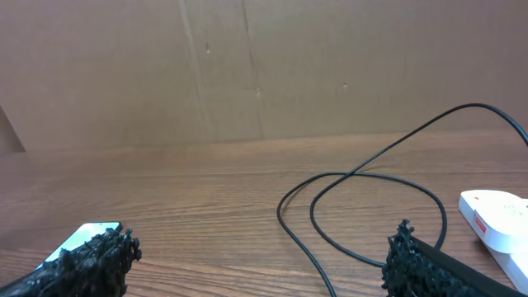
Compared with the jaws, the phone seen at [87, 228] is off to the left.
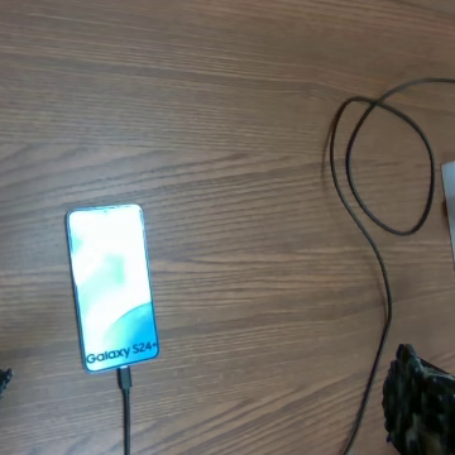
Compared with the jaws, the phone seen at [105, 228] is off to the left.
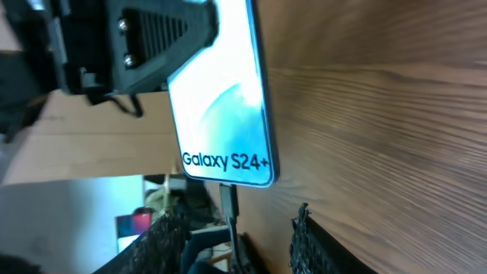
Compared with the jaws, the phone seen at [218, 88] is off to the left.
